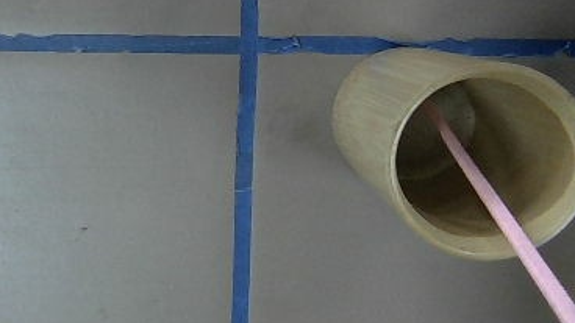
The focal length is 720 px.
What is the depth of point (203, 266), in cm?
43.1
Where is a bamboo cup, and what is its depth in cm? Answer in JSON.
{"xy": [522, 127], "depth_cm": 34.4}
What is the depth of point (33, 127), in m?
0.419
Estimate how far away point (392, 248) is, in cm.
42.9
